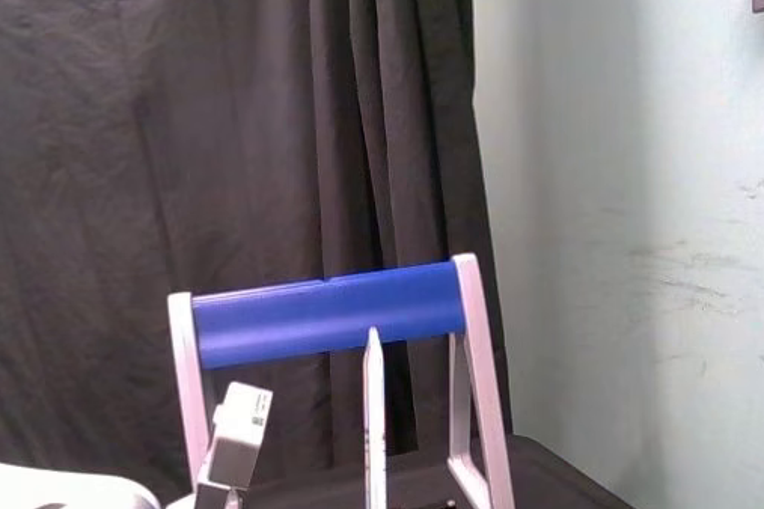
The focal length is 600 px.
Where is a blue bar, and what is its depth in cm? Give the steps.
Location: (320, 315)
Edges: (198, 333), (460, 296)
Span in the image = √((460 - 198)² + (333 - 296)²) = 265 px
Physical span ≈ 25.6 cm
Depth = focal length × physical span / span in the image = 600 × 25.6 / 265 = 58.0 cm
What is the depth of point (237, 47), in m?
1.148
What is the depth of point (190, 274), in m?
1.267
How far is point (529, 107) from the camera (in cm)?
115.7
